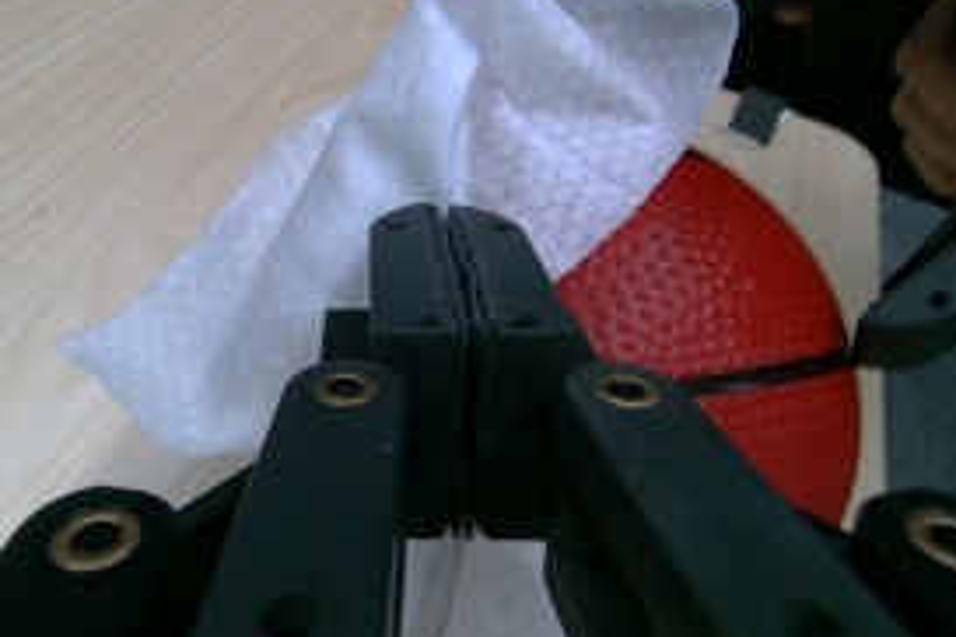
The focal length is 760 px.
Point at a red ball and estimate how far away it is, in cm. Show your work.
Location: (702, 299)
Edge pixels: (624, 221), (856, 453)
Span in the image = sqrt((856 - 624)^2 + (453 - 221)^2) = 328 px
True span: about 5.9 cm
Distance from the camera = focal length * true span / span in the image = 760 * 5.9 / 328 = 13.7 cm
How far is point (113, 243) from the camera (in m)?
0.276
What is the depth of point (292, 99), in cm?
34.7
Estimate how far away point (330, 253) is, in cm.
11.9
